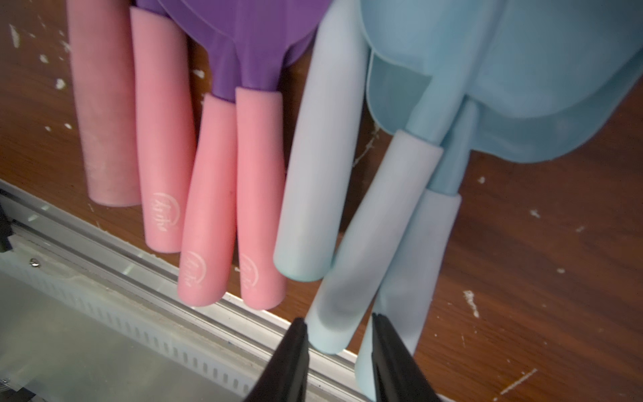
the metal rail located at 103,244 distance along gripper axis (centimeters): 9.0
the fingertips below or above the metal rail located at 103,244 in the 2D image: below
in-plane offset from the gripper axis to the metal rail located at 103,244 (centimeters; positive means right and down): (-18.8, 2.7)
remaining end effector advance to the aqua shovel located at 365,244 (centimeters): 1.0
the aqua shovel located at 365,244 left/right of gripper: right
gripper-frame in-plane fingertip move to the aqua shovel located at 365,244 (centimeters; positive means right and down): (1.5, -3.4)
